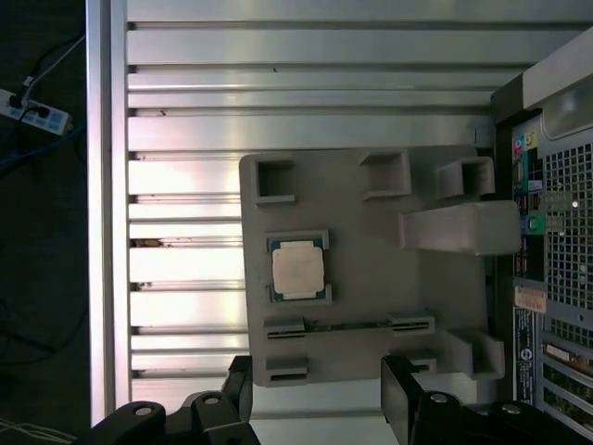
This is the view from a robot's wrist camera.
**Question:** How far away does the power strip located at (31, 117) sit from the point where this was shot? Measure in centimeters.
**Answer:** Approximately 112.4 centimeters.

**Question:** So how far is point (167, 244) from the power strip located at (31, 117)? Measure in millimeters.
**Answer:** roughly 1113 millimeters

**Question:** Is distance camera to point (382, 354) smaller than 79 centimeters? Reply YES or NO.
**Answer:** YES.

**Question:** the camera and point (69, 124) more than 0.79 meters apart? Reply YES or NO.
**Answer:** YES.

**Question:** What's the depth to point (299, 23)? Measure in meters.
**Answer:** Roughly 0.337 meters.

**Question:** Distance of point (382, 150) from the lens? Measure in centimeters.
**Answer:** Point (382, 150) sits about 29.4 centimeters away.

